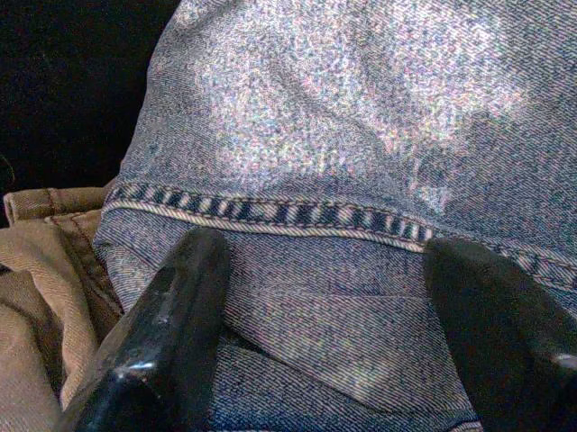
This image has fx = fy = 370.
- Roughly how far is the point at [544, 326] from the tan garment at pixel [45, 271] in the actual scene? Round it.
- 5 in.
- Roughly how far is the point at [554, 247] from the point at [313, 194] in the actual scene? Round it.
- 3 in.
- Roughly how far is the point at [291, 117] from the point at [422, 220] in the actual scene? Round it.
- 2 in.
